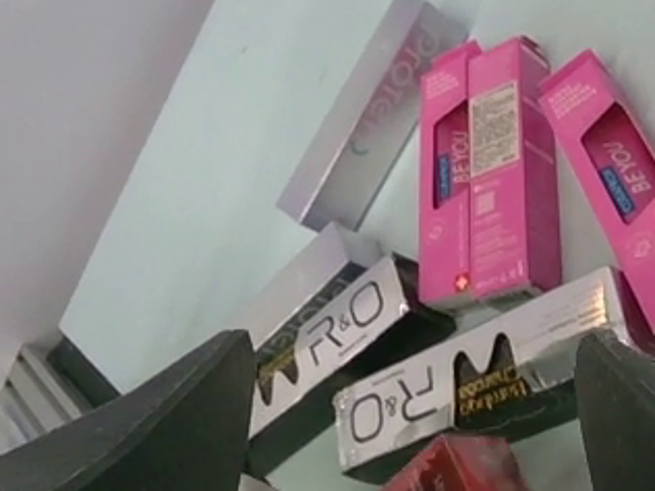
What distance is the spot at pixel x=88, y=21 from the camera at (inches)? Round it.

about 33 inches

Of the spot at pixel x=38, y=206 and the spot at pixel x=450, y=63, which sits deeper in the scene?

the spot at pixel x=38, y=206

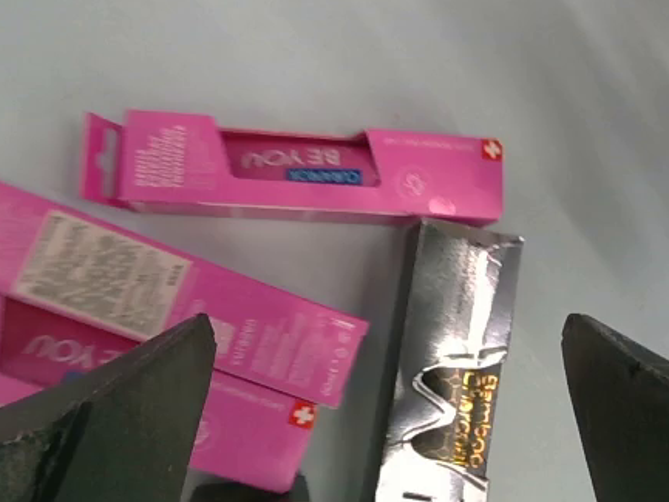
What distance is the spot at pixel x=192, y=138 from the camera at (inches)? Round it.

about 10 inches

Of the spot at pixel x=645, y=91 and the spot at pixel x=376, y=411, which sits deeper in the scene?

the spot at pixel x=645, y=91

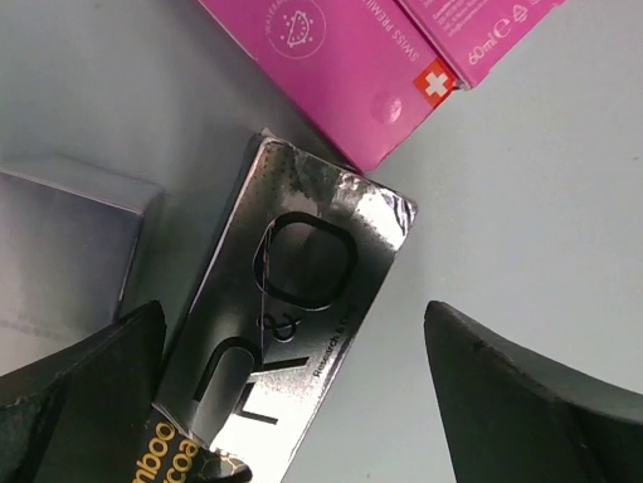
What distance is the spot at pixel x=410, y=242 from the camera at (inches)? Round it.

about 7 inches

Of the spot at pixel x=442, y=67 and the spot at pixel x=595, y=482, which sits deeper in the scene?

the spot at pixel x=442, y=67

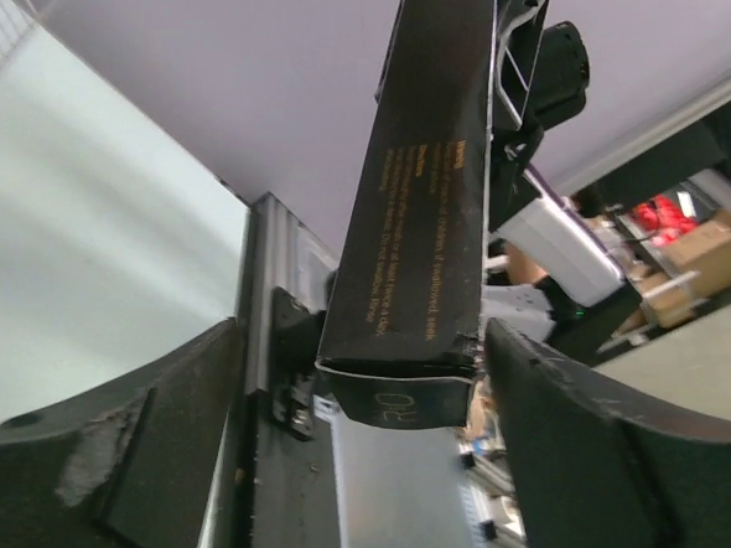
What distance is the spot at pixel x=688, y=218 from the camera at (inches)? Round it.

about 149 inches

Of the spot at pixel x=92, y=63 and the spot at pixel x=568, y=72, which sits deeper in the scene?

the spot at pixel x=92, y=63

